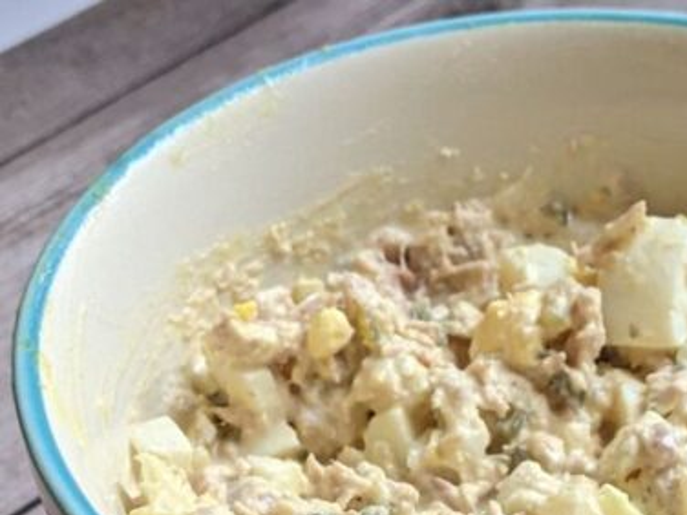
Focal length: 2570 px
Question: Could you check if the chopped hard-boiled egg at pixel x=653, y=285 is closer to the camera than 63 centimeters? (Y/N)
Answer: Y

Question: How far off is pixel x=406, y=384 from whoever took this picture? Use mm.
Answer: 470 millimeters

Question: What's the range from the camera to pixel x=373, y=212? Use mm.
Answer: 518 millimeters

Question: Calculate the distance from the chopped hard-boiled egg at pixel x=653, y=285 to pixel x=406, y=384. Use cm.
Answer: 5.4 centimeters

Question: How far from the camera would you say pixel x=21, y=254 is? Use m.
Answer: 0.574 meters

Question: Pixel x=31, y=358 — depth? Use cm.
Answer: 42.7 centimeters

